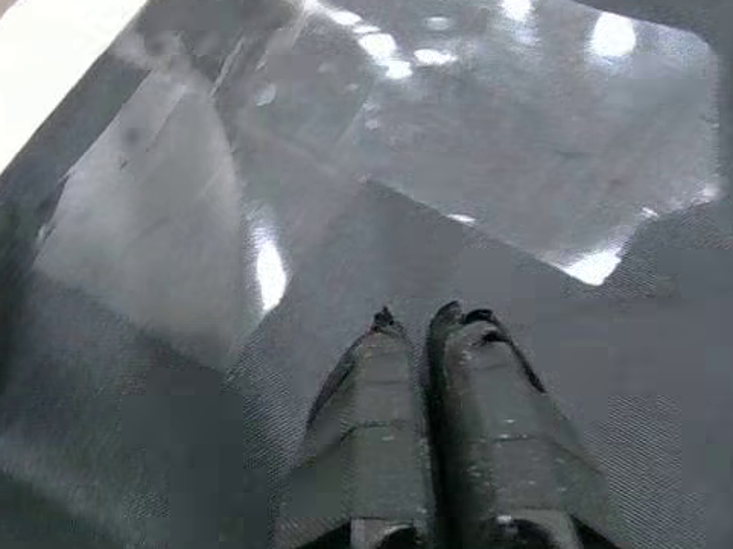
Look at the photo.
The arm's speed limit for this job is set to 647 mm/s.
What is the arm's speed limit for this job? 647 mm/s
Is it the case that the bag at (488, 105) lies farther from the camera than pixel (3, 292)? Yes
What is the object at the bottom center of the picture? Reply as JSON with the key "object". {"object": "robot gripper"}
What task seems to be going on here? The gripper seems to be reaching down to pick up clear plastic pieces or bags from a grey surface.
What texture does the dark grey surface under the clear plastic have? It has a fine, woven-looking ribbed texture.
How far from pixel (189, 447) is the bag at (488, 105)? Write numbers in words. Nine centimetres
